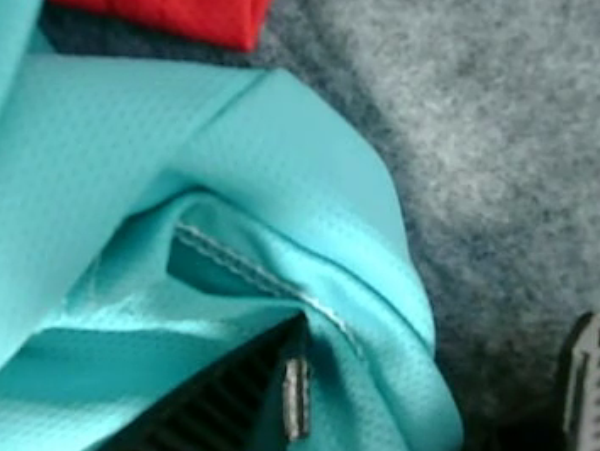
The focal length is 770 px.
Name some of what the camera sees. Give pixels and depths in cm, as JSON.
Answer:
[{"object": "teal shirt", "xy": [143, 243], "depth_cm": 10.8}]

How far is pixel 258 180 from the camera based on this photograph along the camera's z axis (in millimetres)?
101

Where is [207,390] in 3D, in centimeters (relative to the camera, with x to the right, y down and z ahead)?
(-1.2, 2.2, 10.3)

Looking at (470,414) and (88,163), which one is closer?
(88,163)

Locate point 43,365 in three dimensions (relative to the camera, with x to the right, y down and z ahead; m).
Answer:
(-0.039, 0.021, 0.118)

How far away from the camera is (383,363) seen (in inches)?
4.61

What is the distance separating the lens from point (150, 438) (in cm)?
9.4

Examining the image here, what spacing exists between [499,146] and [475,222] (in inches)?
0.48

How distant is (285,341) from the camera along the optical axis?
0.115 metres

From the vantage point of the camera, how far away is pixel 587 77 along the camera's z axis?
0.101m

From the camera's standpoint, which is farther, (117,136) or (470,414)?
(470,414)

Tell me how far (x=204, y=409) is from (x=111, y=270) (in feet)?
0.081

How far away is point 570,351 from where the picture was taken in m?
0.111

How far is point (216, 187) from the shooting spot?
0.102 m

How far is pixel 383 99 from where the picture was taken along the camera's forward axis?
0.343ft
